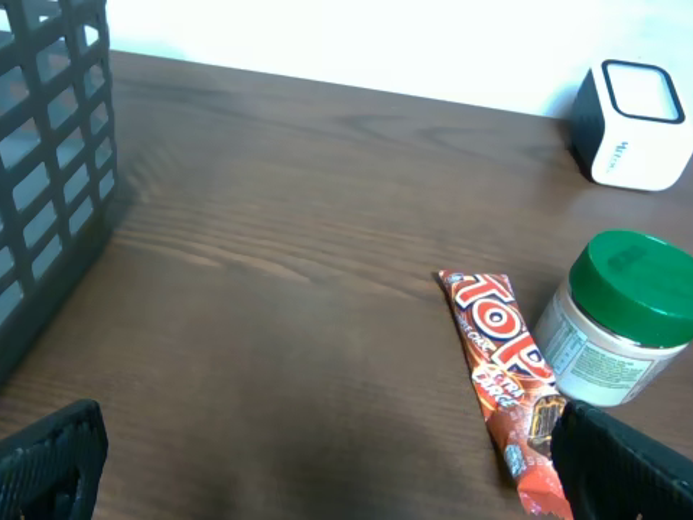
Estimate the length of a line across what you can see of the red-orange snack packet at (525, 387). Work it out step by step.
Actual size: about 4.2 cm
Opposite edges: (479, 403), (553, 378)
Apparent size = sqrt((553 - 479)^2 + (403 - 378)^2) = 78 px
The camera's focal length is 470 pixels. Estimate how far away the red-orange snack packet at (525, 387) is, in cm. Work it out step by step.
Distance = focal length * actual size / apparent size = 470 * 4.2 / 78 = 25.3 cm
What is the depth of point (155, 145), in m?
0.429
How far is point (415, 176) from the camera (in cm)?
44.0
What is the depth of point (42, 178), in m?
0.219
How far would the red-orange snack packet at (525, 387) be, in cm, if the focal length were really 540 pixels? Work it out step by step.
Distance = focal length * actual size / apparent size = 540 * 4.2 / 78 = 29.1 cm
